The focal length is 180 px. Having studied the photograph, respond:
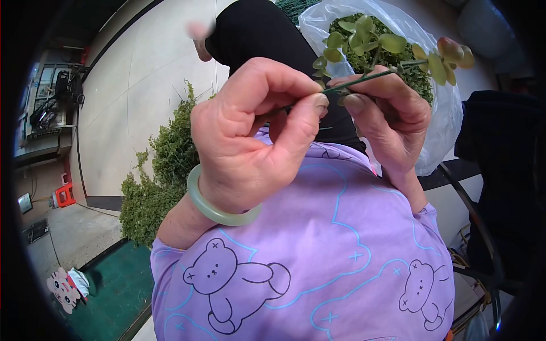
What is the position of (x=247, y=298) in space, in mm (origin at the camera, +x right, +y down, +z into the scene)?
(-31, 117, 120)

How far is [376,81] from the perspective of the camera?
0.094m

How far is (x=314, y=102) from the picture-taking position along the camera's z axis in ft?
0.319

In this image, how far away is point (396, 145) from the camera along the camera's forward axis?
0.118 meters

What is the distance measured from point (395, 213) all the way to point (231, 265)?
7.08 inches

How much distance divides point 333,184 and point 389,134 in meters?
0.100

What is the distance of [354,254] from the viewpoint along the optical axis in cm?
14.8

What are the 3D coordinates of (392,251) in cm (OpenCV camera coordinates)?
(11.7, 9.1, 14.4)

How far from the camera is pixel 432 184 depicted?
2.303 ft

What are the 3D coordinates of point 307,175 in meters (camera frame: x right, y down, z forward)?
(0.031, 0.010, 0.215)

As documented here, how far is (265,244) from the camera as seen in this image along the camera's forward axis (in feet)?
0.499

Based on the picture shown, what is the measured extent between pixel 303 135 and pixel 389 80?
0.239 ft

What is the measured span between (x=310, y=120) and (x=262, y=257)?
0.125m

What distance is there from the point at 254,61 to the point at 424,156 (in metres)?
0.436

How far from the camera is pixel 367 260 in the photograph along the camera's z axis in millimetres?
143

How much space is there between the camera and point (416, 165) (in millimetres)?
324

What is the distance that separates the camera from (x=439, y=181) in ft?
2.302
